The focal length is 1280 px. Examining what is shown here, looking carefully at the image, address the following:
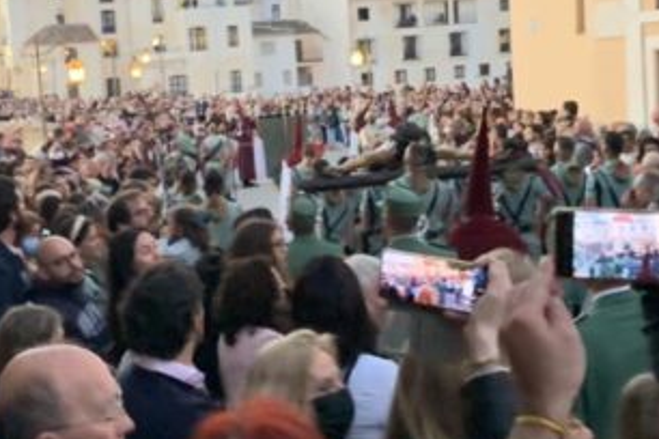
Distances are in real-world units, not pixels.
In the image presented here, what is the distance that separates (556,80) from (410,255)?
66.4 feet

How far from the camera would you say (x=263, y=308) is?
4.47 meters

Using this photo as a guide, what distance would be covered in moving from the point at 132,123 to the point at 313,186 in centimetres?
3037

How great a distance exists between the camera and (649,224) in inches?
103

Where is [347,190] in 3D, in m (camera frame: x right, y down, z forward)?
(0.14, -0.24, 10.47)

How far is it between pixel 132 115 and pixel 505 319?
137 feet

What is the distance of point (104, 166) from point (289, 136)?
5.88 metres

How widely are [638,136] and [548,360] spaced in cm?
1211

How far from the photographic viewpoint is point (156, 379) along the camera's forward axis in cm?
397

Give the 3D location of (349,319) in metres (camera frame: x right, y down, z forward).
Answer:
(0.06, 0.31, 4.05)

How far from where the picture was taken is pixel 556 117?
63.0 ft

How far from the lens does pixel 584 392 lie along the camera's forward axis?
4.30 metres

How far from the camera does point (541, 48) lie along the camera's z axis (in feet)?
77.1

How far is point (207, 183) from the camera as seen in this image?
9795 millimetres

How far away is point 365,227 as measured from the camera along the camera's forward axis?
420 inches

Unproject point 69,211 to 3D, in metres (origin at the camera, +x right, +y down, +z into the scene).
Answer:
(-1.77, -0.05, 8.59)

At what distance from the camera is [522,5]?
24171 millimetres

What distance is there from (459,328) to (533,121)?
17.2m

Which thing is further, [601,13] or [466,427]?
[601,13]
